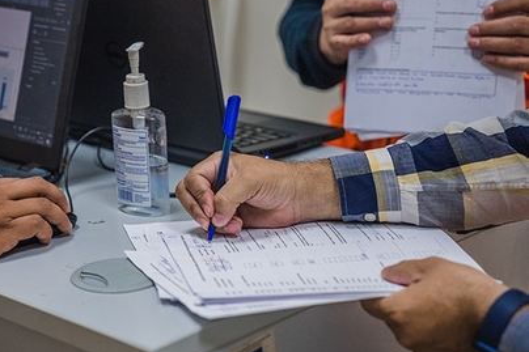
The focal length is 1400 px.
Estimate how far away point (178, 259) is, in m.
1.286
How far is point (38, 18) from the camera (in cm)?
153.0
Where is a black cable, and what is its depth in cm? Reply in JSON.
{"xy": [72, 155], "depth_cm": 161.9}
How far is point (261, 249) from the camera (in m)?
1.315
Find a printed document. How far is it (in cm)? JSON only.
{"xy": [279, 263], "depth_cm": 127.4}
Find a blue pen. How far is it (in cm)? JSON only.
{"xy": [225, 147], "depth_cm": 135.2}
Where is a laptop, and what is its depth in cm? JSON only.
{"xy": [166, 66], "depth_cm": 155.3}
